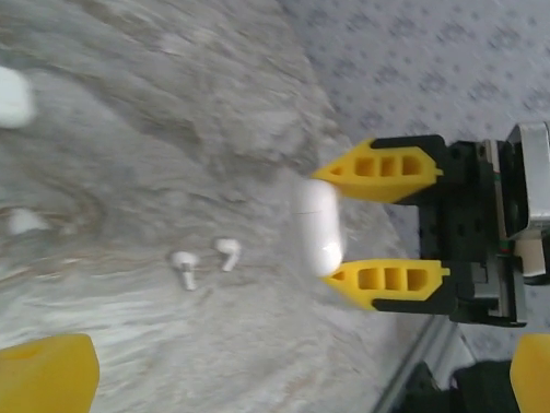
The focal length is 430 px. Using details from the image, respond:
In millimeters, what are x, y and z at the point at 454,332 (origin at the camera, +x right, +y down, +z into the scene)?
(322, 227, 756)

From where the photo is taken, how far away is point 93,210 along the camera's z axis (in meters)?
0.326

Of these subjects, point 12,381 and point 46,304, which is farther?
point 46,304

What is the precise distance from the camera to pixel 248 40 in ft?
2.098

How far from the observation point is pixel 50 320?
271mm

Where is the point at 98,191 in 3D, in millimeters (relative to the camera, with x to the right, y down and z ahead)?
(-135, -11, 336)

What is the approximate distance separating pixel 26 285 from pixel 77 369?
20.9cm

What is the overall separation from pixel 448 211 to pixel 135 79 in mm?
322

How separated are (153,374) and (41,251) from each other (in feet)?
0.370

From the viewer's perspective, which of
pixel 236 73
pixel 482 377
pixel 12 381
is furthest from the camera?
pixel 236 73

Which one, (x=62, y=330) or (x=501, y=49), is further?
(x=501, y=49)

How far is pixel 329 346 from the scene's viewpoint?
1.541 feet

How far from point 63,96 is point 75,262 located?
0.460ft

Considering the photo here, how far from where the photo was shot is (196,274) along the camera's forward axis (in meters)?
0.374

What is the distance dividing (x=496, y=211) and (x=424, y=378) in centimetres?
44.7

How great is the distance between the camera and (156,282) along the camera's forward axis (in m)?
0.341

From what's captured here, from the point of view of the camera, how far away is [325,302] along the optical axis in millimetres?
498

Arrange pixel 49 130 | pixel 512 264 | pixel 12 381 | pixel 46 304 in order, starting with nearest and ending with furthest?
pixel 12 381 < pixel 512 264 < pixel 46 304 < pixel 49 130

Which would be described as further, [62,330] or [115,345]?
[115,345]

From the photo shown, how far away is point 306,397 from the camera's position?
1.344 feet

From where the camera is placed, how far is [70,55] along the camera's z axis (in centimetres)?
37.2

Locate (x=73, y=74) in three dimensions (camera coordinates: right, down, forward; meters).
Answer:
(-0.169, -0.111, 0.366)

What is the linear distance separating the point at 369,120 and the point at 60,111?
596mm
